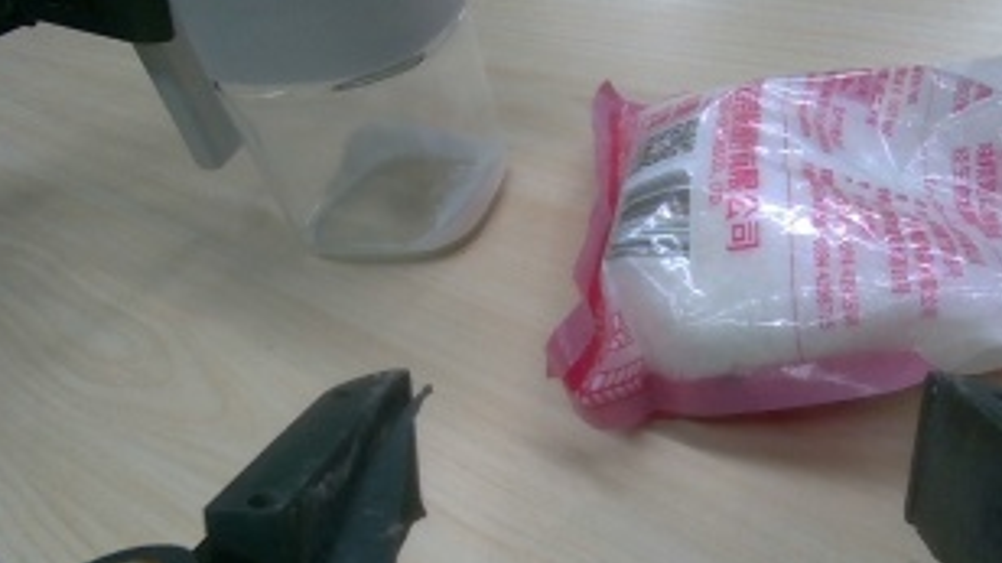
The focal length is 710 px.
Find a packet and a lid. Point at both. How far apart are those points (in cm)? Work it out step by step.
Packet: pixel (870, 226), depth ≈ 15.9 cm
Lid: pixel (284, 27), depth ≈ 20.3 cm
Difference across the image ≈ 16.5 cm
Depth difference = 20.3 - 15.9 = 4.4 cm
Total distance = sqrt(difference across the image^2 + depth difference^2) = sqrt(16.5^2 + 4.4^2) = 17.1 cm
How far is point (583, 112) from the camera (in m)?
0.304
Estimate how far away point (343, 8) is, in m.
0.210
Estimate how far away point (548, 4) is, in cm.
39.1
